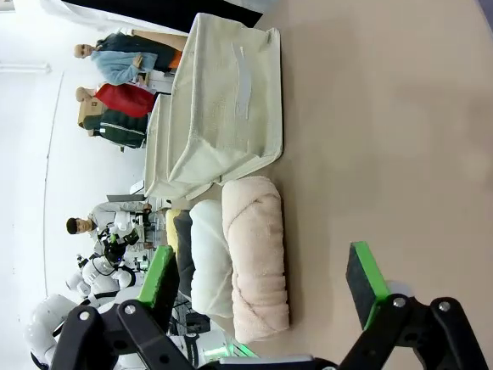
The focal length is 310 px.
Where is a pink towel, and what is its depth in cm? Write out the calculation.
Position in the image: (251, 199)
Endpoints: (232, 261), (282, 257)
Apparent size = √((282 - 232)² + (261 - 257)²) = 50 px
Physical size ≈ 6.4 cm
Depth = focal length · physical size / apparent size = 310 · 6.4 / 50 = 39.7 cm
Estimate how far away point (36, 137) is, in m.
3.691
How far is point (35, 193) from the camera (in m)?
3.616
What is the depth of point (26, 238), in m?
3.470
